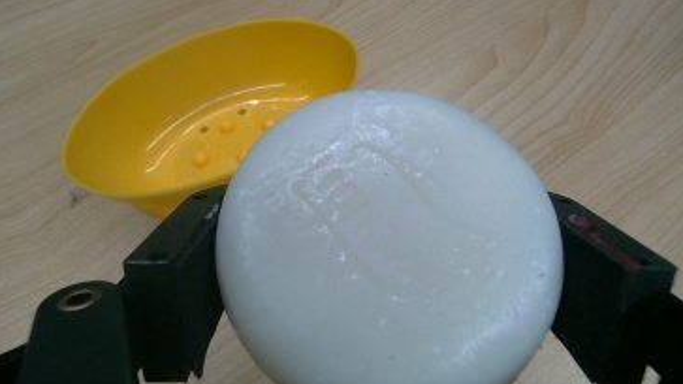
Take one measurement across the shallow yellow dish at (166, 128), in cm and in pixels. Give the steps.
True size ≈ 12.6 cm
Edge pixels: (76, 181), (341, 35)
Size in pixels = √((341 − 76)² + (181 − 35)²) = 303 px
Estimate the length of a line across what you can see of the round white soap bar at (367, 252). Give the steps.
True size ≈ 6.1 cm
Edge pixels: (217, 252), (559, 252)
Size in pixels = 559 − 217 = 342 px
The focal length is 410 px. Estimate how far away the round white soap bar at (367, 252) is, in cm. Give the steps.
Distance from the camera = focal length × true size / size in pixels = 410 × 6.1 / 342 = 7.3 cm
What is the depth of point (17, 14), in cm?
27.1
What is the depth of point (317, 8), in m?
0.276
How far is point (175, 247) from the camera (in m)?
0.068
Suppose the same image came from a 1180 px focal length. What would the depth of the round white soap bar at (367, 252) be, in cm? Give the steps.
Distance from the camera = focal length × true size / size in pixels = 1180 × 6.1 / 342 = 21.0 cm
